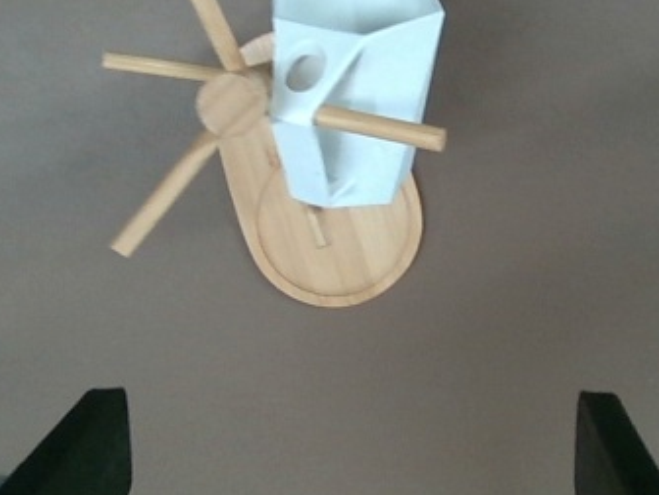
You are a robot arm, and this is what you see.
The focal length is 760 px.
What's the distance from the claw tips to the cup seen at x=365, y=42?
It measures 192 mm.

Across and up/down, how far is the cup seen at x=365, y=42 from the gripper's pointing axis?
Move the gripper 5 mm left and 93 mm up.

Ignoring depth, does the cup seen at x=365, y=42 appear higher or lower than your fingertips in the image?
In the image, the cup seen at x=365, y=42 appears higher than the fingertips.

